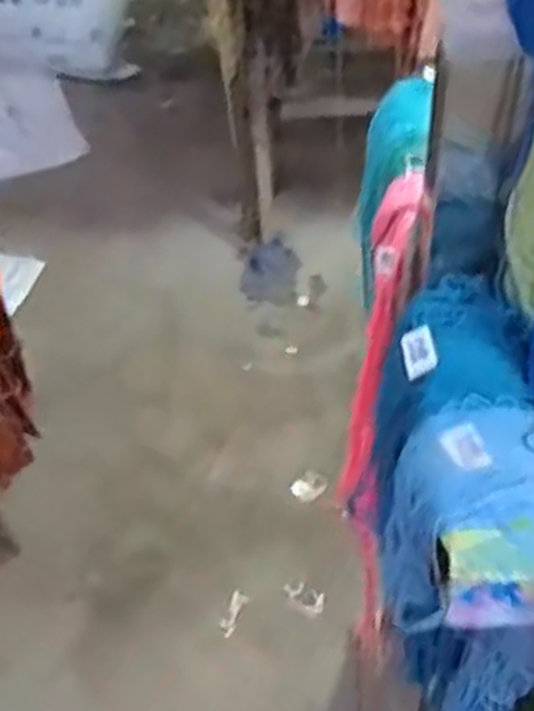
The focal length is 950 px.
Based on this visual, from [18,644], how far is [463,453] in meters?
1.157

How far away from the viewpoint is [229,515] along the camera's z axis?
1.578 meters

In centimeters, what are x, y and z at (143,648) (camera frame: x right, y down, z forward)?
(-20.0, 47.4, 150.0)

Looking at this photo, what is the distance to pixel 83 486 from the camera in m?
1.759

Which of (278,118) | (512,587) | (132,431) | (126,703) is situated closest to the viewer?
(512,587)

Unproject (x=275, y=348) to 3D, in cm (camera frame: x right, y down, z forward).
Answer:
(1.8, -0.7, 180.6)

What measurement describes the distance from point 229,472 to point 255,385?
21.2cm

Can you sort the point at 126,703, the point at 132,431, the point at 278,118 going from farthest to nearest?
the point at 278,118
the point at 132,431
the point at 126,703

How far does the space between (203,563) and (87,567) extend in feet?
0.609

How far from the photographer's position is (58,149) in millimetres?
2426

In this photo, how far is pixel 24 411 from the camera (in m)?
1.372

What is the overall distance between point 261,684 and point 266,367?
1.960 ft

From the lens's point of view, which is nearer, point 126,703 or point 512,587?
point 512,587

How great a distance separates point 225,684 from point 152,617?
0.161m

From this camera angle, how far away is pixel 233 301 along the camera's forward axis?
6.454 feet

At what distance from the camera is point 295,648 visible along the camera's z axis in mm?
1484

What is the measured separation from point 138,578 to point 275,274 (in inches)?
28.74

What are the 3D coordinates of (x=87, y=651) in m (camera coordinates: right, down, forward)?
(-0.287, 0.473, 1.491)

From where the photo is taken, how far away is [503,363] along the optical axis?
0.529 metres

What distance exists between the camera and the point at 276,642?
4.900ft

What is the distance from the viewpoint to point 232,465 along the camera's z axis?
1.671 m

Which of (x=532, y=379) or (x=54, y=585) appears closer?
(x=532, y=379)
